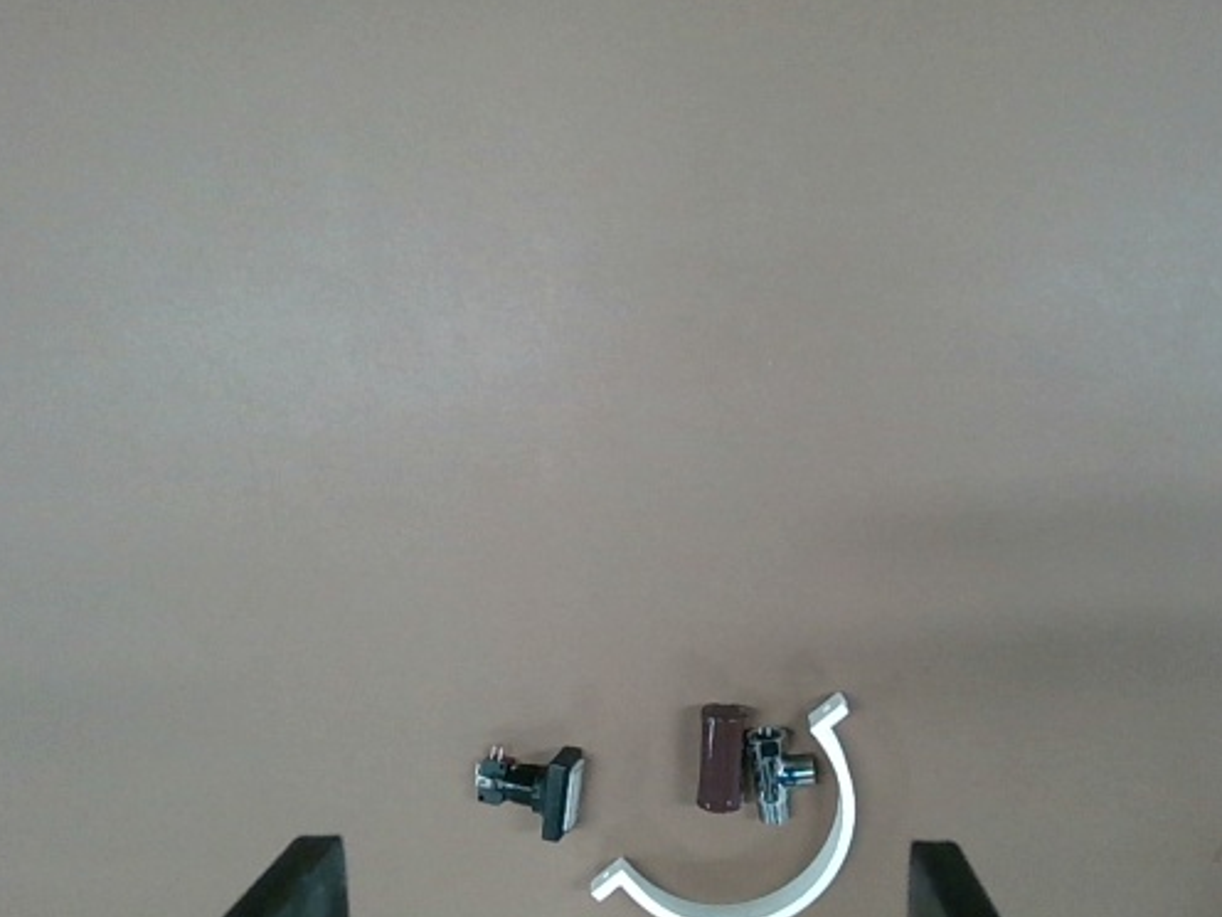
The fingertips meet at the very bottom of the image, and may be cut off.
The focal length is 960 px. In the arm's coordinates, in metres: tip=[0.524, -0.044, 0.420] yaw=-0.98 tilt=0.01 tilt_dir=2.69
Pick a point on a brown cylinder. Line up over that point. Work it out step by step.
Brown cylinder: pixel (720, 780)
Where the gripper would land: (675, 571)
Error right in the picture: about 0.025 m
Error up in the picture: about -0.126 m
Picture right, in the arm's axes = (cos(yaw), sin(yaw)) = (cos(-0.98), sin(-0.98)) = (0.557, -0.830)
Picture up, in the arm's axes = (-sin(yaw), cos(yaw)) = (0.830, 0.557)
Move = error right * picture right + error up * picture up = 0.025 * (0.557, -0.830) + (-0.126) * (0.830, 0.557) = (-0.091, -0.091) m
Goal = tip + move = (0.524, -0.044) + (-0.091, -0.091) = (0.433, -0.135) m
Distance to move = sqrt((-0.091)^2 + (-0.091)^2) = 0.129 m
Already lined up (within 0.02 m)? 0.129 >= 0.02, so no
